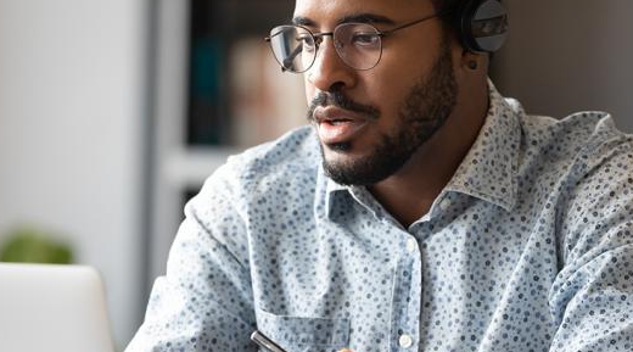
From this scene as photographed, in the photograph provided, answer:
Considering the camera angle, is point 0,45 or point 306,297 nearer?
point 306,297

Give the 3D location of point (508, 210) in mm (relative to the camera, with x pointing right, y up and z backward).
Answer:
(217, -39, -2926)

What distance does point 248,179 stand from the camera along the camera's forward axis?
3182 millimetres

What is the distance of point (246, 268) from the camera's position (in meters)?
3.11

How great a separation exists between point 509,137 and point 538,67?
2.76 metres

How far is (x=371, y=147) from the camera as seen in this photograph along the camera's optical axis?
2896mm

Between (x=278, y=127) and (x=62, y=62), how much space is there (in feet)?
1.77

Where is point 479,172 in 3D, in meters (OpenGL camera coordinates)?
(0.18, 0.00, -2.95)

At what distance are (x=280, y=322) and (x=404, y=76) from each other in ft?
1.10

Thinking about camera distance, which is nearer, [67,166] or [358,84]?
[358,84]

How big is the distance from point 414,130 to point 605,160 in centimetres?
22

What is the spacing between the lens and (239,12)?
609 cm

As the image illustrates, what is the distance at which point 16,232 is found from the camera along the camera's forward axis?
591 cm

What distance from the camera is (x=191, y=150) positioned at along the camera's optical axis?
19.2 ft

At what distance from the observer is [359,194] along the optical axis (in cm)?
302

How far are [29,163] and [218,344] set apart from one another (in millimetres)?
3066

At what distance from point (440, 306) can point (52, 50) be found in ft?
10.4

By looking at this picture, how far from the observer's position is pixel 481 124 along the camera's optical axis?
10.2 ft

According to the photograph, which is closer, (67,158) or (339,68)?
(339,68)

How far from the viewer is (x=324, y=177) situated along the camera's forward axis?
313 cm

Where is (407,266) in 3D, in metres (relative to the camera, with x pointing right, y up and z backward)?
(0.10, -0.10, -2.99)
